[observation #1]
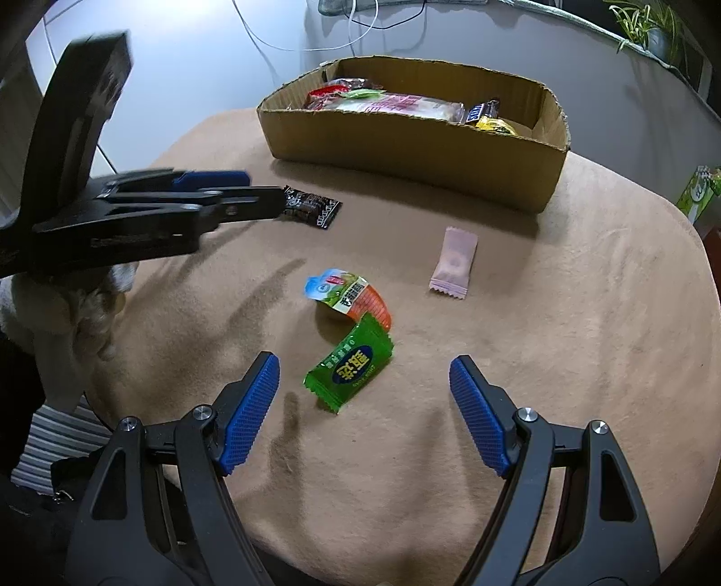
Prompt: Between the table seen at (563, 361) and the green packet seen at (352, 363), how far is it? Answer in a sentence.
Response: The straight-line distance between the green packet seen at (352, 363) and the table seen at (563, 361) is 0.12 metres.

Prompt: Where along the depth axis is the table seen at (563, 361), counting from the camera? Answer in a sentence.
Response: The table seen at (563, 361) has a depth from the camera of 0.12 metres.

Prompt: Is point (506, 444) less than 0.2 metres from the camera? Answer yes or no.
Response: yes

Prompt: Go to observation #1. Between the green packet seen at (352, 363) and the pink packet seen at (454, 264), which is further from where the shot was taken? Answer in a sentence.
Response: From the camera's viewpoint, the farther of the pink packet seen at (454, 264) and the green packet seen at (352, 363) is the pink packet.

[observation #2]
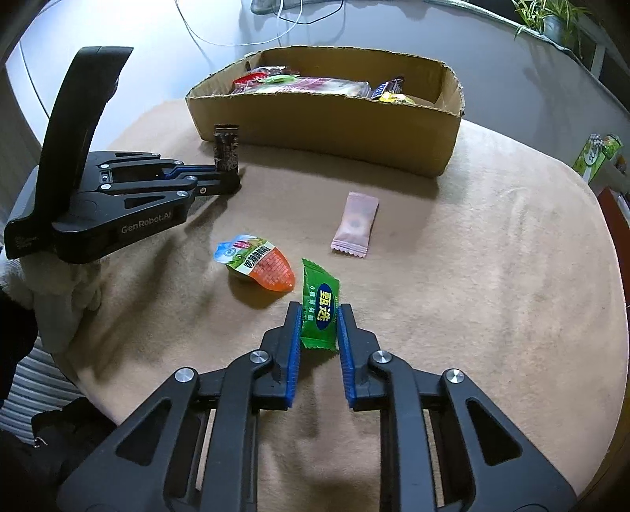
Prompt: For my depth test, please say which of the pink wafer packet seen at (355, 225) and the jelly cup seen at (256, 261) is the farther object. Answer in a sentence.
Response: Of the pink wafer packet seen at (355, 225) and the jelly cup seen at (256, 261), the one farther from the camera is the pink wafer packet.

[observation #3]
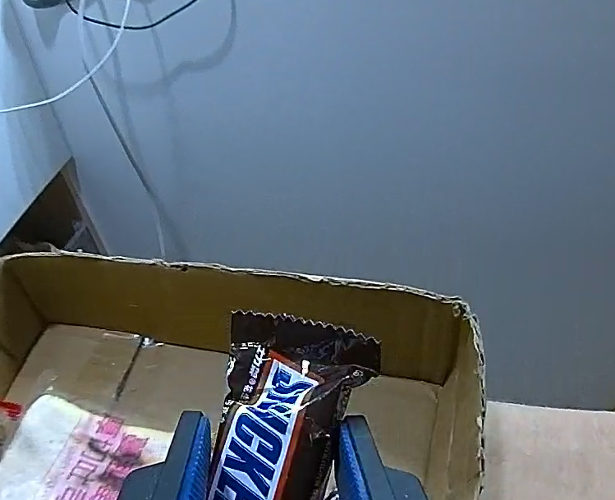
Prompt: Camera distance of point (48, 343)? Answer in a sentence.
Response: The image puts point (48, 343) at a depth of 0.28 metres.

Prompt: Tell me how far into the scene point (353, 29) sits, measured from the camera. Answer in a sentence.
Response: From the lens, point (353, 29) is about 0.51 metres away.

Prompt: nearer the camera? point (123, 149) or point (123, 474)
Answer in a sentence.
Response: Between point (123, 149) and point (123, 474), the one that comes first in depth is point (123, 474).

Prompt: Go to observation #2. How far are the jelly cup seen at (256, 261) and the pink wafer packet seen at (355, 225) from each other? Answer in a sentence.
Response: Going straight from the jelly cup seen at (256, 261) to the pink wafer packet seen at (355, 225) covers 0.07 metres.

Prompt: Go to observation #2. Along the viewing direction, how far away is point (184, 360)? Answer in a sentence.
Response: The distance between the lens and point (184, 360) is 0.12 metres.

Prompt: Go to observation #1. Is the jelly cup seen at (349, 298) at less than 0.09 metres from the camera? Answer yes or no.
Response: no

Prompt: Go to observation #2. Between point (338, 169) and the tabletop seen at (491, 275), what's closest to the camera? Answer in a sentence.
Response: Of point (338, 169) and the tabletop seen at (491, 275), the lower depth value goes to the tabletop seen at (491, 275).

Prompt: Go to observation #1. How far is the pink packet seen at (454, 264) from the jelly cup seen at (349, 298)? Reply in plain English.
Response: Straight-line distance, the pink packet seen at (454, 264) to the jelly cup seen at (349, 298): 0.07 metres.

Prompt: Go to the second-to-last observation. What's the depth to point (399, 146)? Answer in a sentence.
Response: From where the picture was taken, point (399, 146) is about 0.16 metres away.

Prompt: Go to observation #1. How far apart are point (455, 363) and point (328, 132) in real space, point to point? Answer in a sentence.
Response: Point (455, 363) and point (328, 132) are 0.18 metres apart.

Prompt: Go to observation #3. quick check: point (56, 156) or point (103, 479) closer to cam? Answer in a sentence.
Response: Of point (103, 479) and point (56, 156), the one nearer the lens is point (103, 479).

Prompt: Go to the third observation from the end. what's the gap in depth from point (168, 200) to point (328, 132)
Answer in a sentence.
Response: The difference in camera distance, point (328, 132) minus point (168, 200), is 0.09 metres.

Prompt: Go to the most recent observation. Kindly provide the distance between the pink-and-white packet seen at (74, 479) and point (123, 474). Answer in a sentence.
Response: Between the pink-and-white packet seen at (74, 479) and point (123, 474), the distance is 0.02 metres.

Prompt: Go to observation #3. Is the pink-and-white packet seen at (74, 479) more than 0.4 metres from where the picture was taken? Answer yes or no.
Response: no

